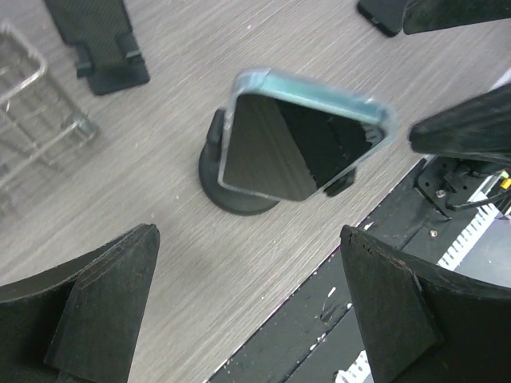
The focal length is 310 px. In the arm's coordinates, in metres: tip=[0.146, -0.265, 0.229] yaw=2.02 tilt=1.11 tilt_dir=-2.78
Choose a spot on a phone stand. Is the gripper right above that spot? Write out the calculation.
Phone stand: at (236, 203)
Going straight down, the gripper lands at: (219, 250)
Gap right in the picture: about 0.017 m
Gap up in the picture: about 0.053 m
Picture right, in the arm's axes = (cos(yaw), sin(yaw)) = (cos(2.02), sin(2.02)) = (-0.434, 0.901)
Picture up, in the arm's axes = (-sin(yaw), cos(yaw)) = (-0.901, -0.434)
Move = gap right * picture right + gap up * picture up = 0.017 * (-0.434, 0.901) + 0.053 * (-0.901, -0.434) = (-0.055, -0.008) m
Goal = tip + move = (0.146, -0.265) + (-0.055, -0.008) = (0.091, -0.273) m
Length of the move = sqrt((-0.055)^2 + (-0.008)^2) = 0.056 m
Lined up (within 0.02 m)? 0.056 >= 0.02, so no
